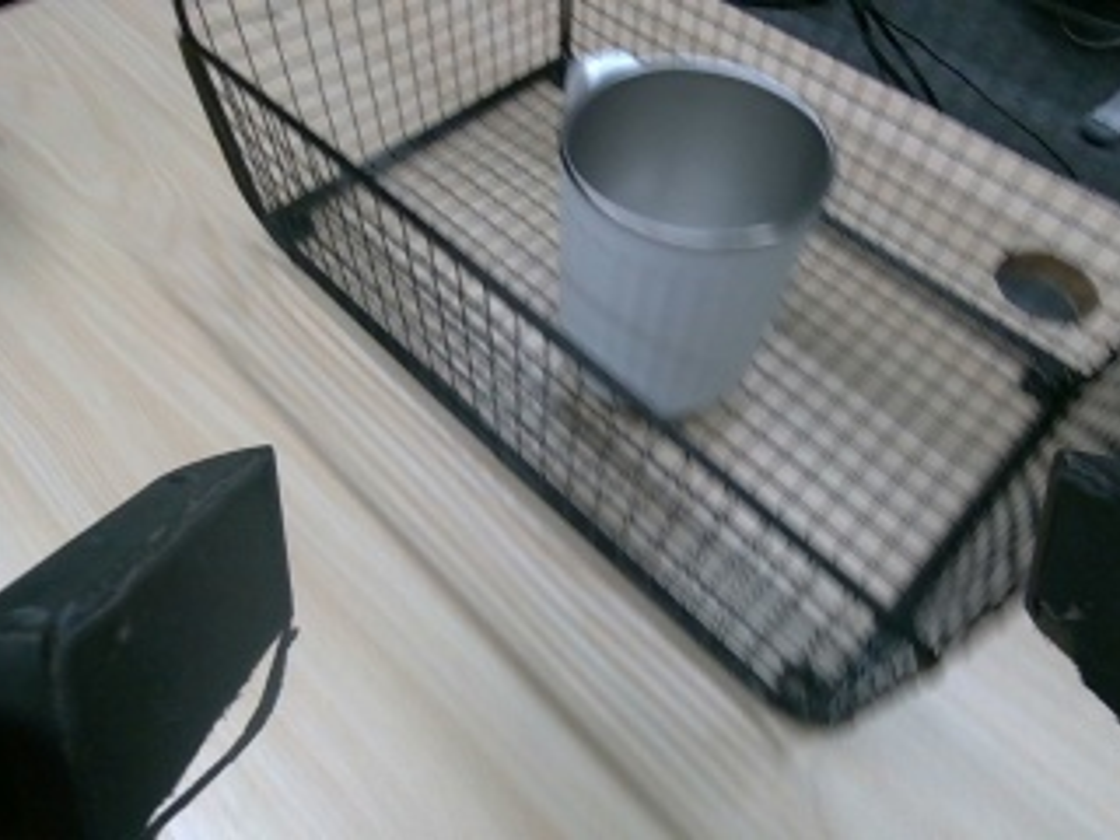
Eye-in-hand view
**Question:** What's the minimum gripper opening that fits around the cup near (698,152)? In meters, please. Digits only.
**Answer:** 0.071

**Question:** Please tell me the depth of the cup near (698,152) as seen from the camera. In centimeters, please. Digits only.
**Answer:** 27.0

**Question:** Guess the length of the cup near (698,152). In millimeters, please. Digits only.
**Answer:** 123

